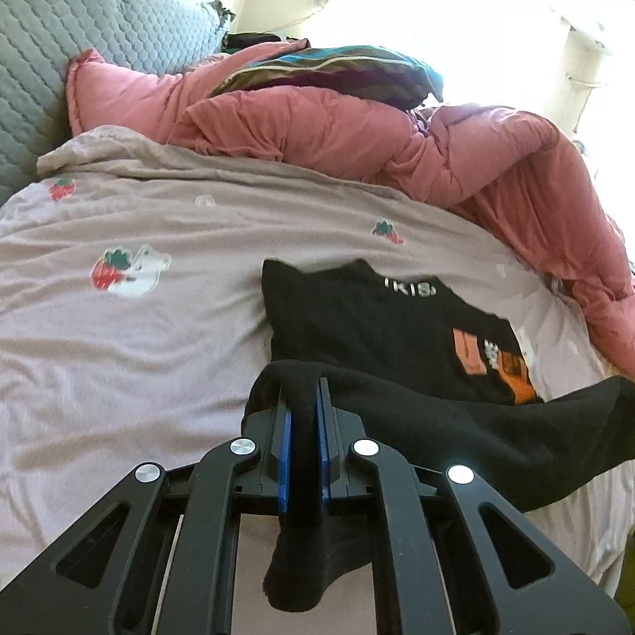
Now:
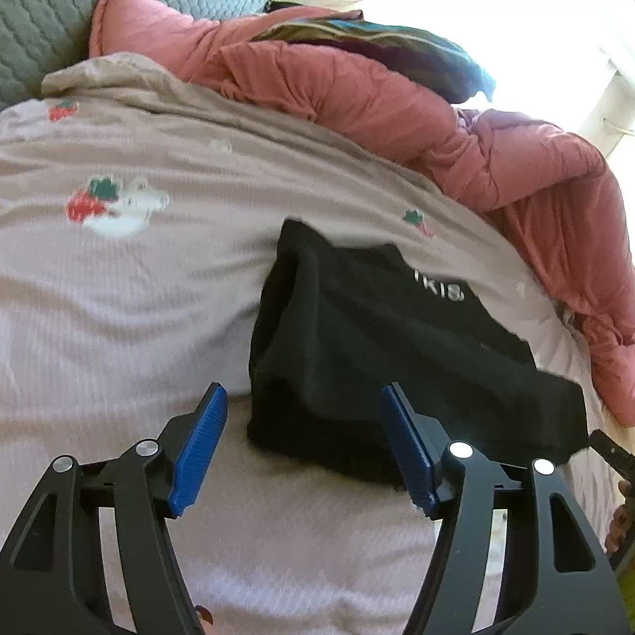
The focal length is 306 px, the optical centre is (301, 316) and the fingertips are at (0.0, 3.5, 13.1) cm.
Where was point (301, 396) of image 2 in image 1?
[290, 396]
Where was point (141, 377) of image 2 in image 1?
[175, 395]
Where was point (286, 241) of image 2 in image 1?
[266, 278]
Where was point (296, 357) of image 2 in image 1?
[280, 366]
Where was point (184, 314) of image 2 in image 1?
[198, 347]
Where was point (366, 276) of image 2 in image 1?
[337, 292]
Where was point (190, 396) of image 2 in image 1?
[210, 403]
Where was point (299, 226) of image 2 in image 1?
[275, 264]
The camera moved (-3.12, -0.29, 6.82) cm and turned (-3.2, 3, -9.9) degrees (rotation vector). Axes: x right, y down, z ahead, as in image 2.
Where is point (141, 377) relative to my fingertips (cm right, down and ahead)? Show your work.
Match in image 1: (175, 395)
Lens distortion: noticeable, but triangulation still works here
Corrected for the turn = (175, 395) rotated by (3.2, -3, 9.9) degrees = (147, 354)
Shift in y = 354 - 377 = -23 px
Pixels from centre = 354 - 316 = 38 px
Depth = (focal length · move down - pixels from centre · move ahead) / shift = (306 · (-0.29) - 38 · 6.82) / (-23) = (-88.74 - 259.16) / (-23) = -347.9 / (-23) = 15.1 cm
Right of the camera ≈ -8.9 cm
Down from the camera ≈ 3.4 cm
From the fingertips = (right, down, depth) - fingertips = (-8.9, 3.4, 15.1) - (0.0, 3.5, 13.1) = (-8.9, -0.1, 2.0) cm
Between the fingers? no
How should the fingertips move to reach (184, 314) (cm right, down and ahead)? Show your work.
Match in image 1: (198, 347)
Lens distortion: small
Corrected for the turn = (198, 347) rotated by (3.2, -3, 9.9) degrees = (178, 310)
Shift in x = 178 - 184 = -6 px, too small to triangulate
Estimated depth ≈ 19.6 cm
Right of the camera ≈ -7.9 cm
Down from the camera ≈ -0.1 cm
From the fingertips = (right, down, depth) - fingertips = (-7.9, -0.1, 19.6) - (0.0, 3.5, 13.1) = (-7.9, -3.6, 6.5) cm
Between the fingers? no
